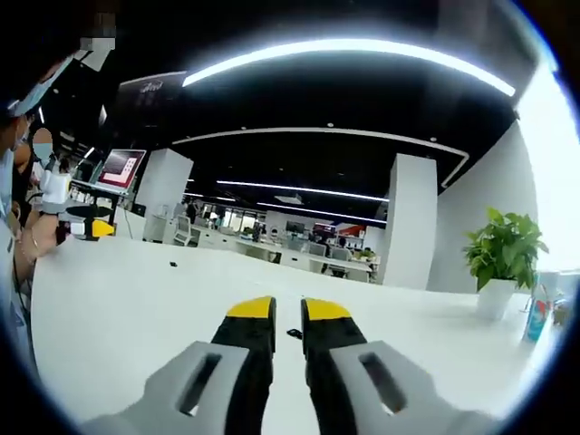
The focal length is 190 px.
1. what's the real distance the surface at [424, 112] to the surface at [427, 208]
Answer in meters.
About 1.27 meters.
2. Guess how far the surface at [288, 56] is from the lens. Answer in meters.
About 1.42 meters.
3. I want to know how far the surface at [424, 112] is from the camera. Answer in meters.
About 1.53 meters.
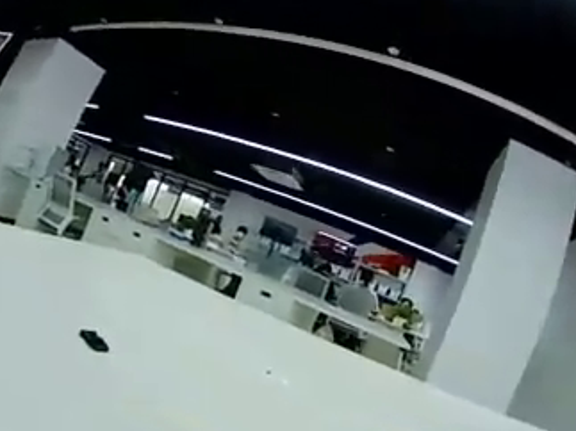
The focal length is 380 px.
4. what's the real distance the surface at [373, 389] to the surface at [336, 426]
Answer in meters.
About 0.29 meters.
5. Guess how far the surface at [373, 389] is from the lens. Answer in meters.
About 0.64 meters.
6. I want to know how far the surface at [439, 200] is from the camera. Answer in meters.
About 4.07 meters.
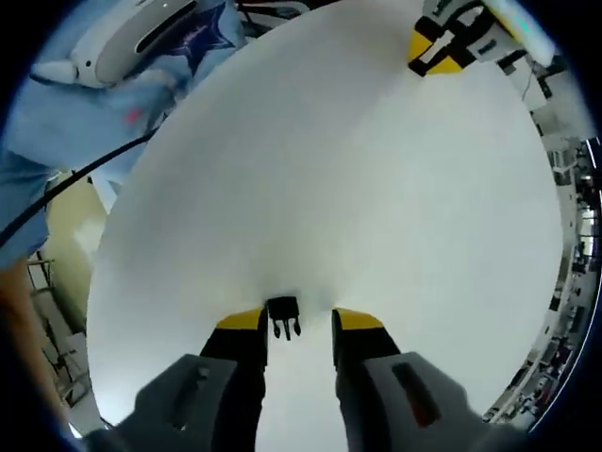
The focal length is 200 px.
7. what's the real distance the surface at [311, 177] to the surface at [162, 114]
Answer in meters.
About 0.17 meters.
8. Guess how far the surface at [162, 114] is from the lens. Answer in meters.
About 0.14 meters.
9. I want to know how far the surface at [282, 167] is from the camera. Answer in meters.
About 0.13 meters.
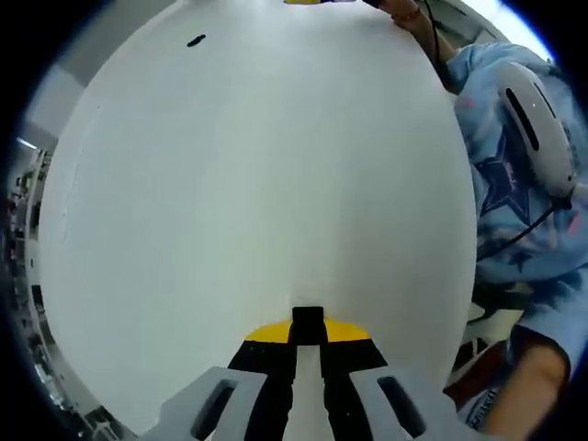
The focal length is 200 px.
10. what's the real distance the surface at [336, 144] to the surface at [230, 184]
Answer in meters.
About 0.08 meters.
11. Guess how far the surface at [230, 184] is from the lens. Answer in meters.
About 0.13 meters.
12. I want to know how far the surface at [254, 159] is from the camera. Answer in meters.
About 0.13 meters.
